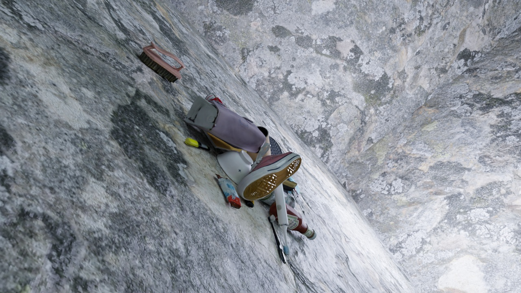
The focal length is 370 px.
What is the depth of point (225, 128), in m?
1.011
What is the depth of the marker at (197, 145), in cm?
97.2
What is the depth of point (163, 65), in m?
1.120
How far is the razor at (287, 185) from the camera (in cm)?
115.3
